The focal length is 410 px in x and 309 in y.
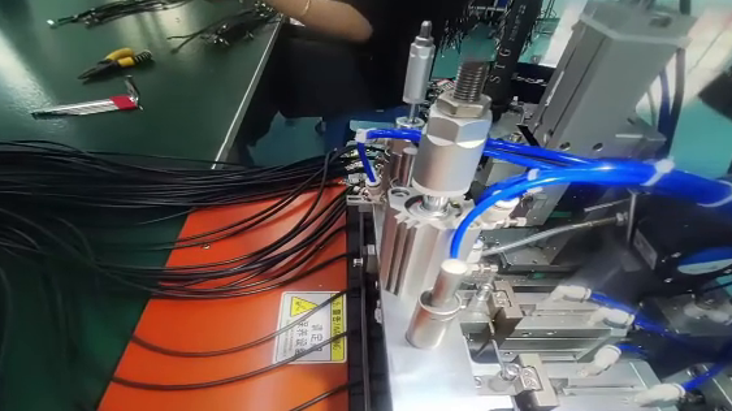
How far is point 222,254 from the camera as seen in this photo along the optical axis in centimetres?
35.8

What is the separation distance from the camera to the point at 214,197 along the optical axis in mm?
440

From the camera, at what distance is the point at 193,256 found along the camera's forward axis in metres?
0.356

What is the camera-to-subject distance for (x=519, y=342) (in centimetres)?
27.9

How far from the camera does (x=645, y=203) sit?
10.17 inches

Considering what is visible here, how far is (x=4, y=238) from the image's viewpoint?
1.187ft

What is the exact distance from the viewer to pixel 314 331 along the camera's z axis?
0.283m

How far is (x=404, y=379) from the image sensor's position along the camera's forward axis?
174mm

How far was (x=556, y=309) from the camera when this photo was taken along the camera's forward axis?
0.925 feet

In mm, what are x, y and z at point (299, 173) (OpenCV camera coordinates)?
(-74, -43, 481)

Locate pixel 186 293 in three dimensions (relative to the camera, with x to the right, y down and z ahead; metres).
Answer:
(-0.137, 0.088, 0.304)
